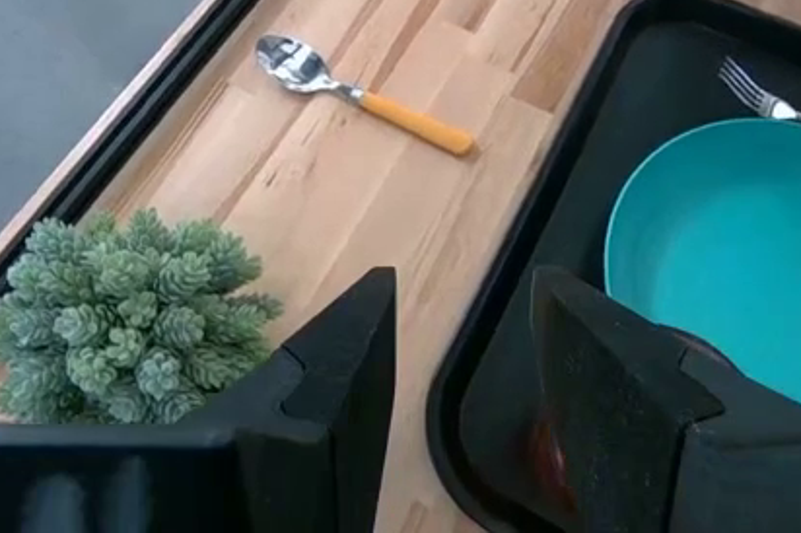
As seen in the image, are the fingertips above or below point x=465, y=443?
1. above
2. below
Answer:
1
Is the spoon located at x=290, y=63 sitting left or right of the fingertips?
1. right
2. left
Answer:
2
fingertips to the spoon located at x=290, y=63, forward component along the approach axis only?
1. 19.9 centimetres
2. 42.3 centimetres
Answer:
2
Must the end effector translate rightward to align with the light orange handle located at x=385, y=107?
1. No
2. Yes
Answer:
1
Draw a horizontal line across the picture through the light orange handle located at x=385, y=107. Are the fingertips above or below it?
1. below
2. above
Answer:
1
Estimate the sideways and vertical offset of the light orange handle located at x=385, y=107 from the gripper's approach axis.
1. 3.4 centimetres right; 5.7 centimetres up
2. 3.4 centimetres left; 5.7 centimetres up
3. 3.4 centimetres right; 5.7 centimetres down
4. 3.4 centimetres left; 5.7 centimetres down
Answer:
4
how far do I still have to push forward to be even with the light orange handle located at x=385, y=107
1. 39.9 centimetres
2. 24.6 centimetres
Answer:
1
